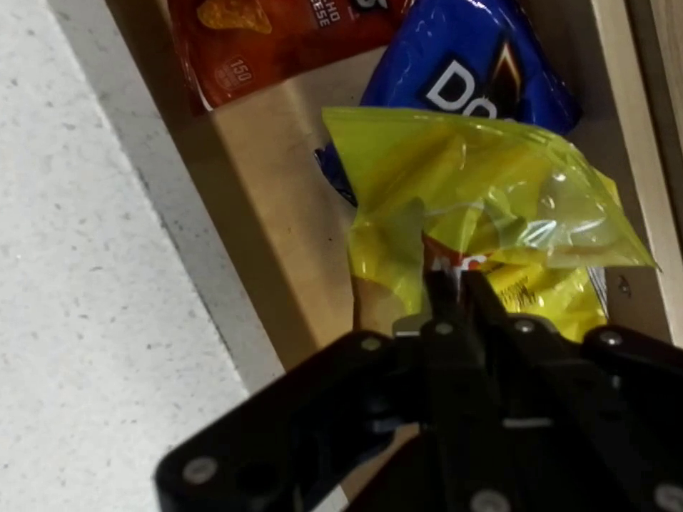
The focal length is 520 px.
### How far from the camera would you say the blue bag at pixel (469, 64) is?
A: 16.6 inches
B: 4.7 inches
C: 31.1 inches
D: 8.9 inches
D

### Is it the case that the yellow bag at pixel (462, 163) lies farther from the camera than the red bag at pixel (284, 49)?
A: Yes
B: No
B

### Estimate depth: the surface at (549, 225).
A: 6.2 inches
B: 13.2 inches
A

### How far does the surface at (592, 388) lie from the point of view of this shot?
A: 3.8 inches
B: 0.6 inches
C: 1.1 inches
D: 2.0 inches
A

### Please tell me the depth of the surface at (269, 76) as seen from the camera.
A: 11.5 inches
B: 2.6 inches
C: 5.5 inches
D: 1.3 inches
A

